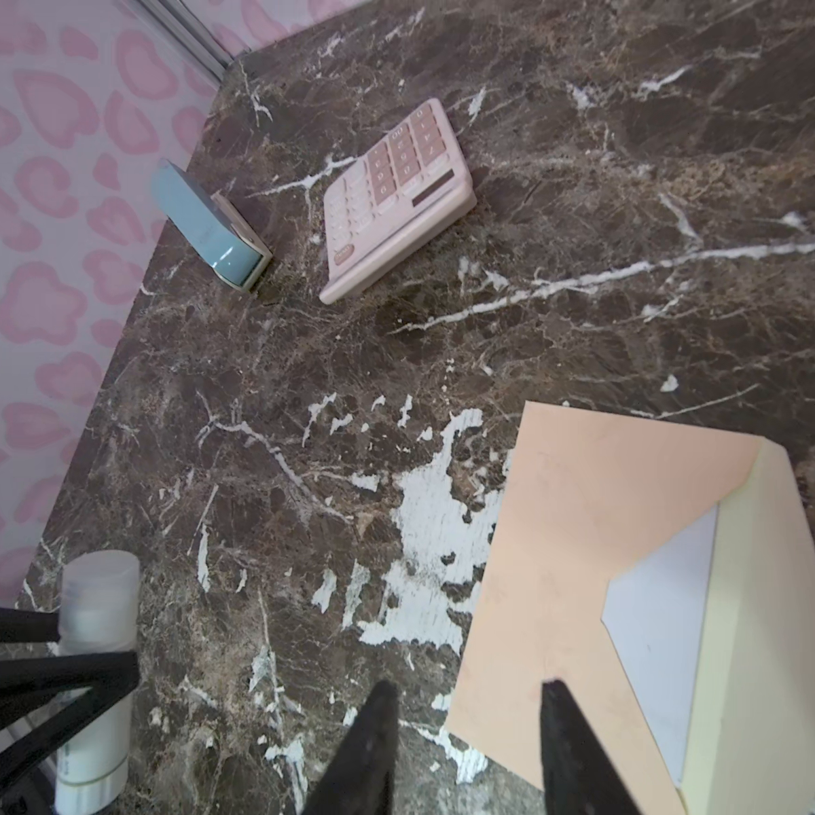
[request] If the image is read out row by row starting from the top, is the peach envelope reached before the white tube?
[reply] no
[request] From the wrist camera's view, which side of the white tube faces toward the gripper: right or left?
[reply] right
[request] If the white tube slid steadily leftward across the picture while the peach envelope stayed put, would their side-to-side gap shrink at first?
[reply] no
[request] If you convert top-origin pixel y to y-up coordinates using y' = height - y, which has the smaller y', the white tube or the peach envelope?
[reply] the peach envelope
